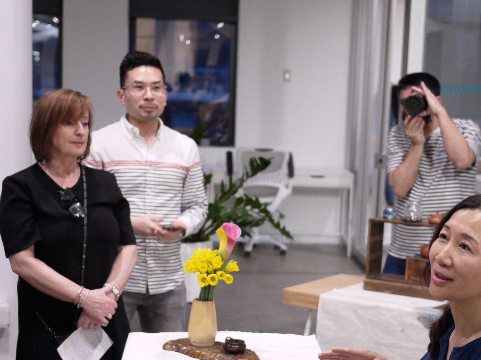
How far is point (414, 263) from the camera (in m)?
3.100
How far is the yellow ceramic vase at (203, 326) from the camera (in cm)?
222.1
